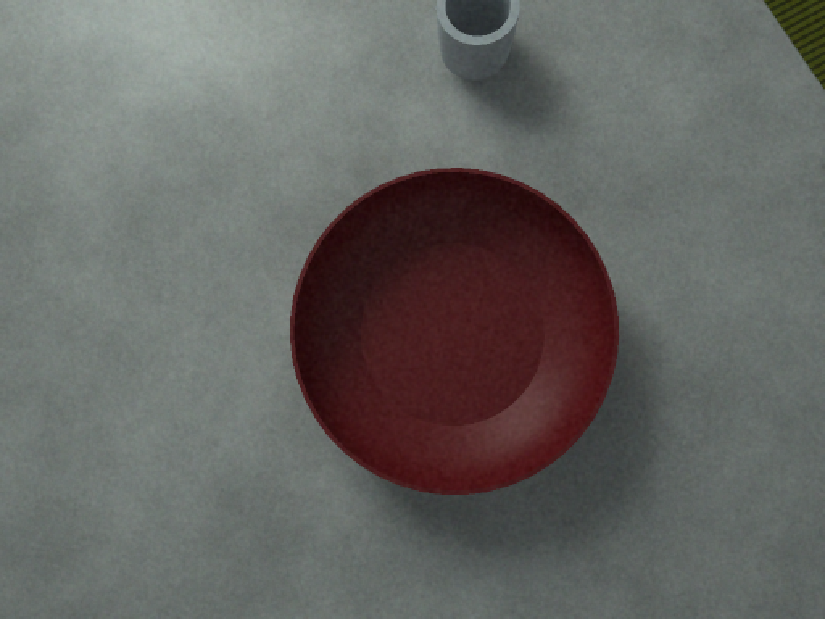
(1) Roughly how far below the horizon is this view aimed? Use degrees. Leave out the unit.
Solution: 82
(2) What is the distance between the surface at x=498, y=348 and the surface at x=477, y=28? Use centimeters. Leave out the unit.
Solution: 15.2
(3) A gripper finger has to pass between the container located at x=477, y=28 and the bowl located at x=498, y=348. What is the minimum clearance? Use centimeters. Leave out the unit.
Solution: 5.4
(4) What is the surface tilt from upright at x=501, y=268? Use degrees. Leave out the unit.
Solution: 89
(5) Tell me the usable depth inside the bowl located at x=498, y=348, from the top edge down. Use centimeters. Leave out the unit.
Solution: 2.8
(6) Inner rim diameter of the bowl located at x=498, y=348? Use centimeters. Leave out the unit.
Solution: 12.8
